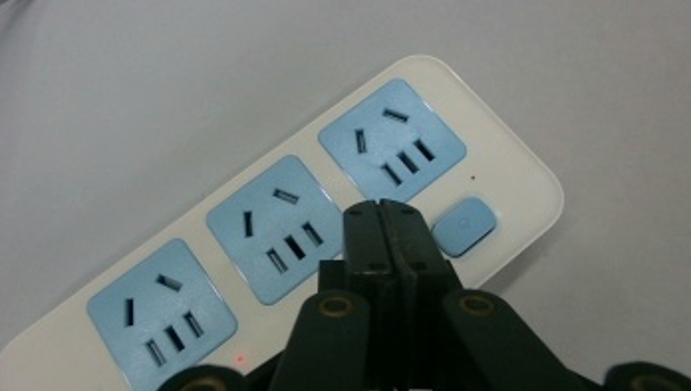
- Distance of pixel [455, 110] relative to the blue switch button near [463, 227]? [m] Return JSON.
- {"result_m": 0.039}
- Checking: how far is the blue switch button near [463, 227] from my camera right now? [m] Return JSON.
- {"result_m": 0.125}
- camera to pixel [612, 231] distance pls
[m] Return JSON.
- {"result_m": 0.155}
